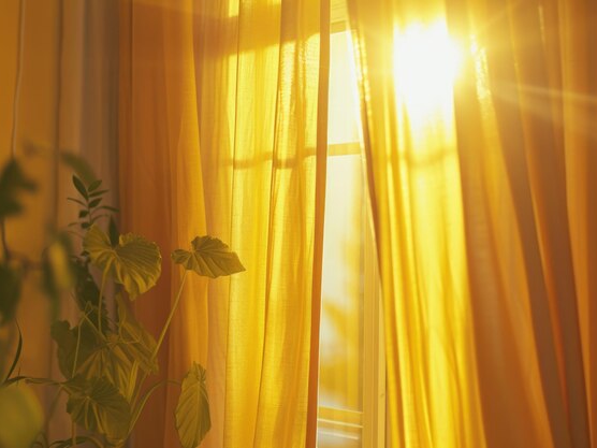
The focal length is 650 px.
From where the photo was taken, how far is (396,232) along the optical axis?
68.8 inches

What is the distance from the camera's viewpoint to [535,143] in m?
1.59

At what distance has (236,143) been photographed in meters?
2.06

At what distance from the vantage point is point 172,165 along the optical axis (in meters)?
2.19

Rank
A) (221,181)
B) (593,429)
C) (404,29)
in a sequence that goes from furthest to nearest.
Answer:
(221,181), (404,29), (593,429)

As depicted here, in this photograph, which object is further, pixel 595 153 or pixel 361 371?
pixel 361 371

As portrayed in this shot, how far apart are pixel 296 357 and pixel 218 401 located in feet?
1.21

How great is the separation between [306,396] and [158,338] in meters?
0.61

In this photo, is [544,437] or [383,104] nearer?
[544,437]

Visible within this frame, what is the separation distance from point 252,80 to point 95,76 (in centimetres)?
70

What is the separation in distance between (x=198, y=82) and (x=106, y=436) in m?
1.16

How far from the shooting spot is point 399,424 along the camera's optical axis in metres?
1.70

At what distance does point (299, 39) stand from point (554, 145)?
31.6 inches

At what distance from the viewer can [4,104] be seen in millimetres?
2347

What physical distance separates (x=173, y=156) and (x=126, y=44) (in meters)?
0.50

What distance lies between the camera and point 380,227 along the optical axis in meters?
1.77

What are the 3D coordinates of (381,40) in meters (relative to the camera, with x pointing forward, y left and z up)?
(1.82, -0.23, 0.51)

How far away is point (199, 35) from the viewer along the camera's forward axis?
220 centimetres

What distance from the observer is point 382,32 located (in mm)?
1816

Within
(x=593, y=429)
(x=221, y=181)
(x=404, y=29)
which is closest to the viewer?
(x=593, y=429)

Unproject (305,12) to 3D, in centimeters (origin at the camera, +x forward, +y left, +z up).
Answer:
(196, -2, 64)

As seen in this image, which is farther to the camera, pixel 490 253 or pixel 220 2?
pixel 220 2

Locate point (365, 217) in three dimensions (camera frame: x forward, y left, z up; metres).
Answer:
(2.14, -0.22, 0.02)
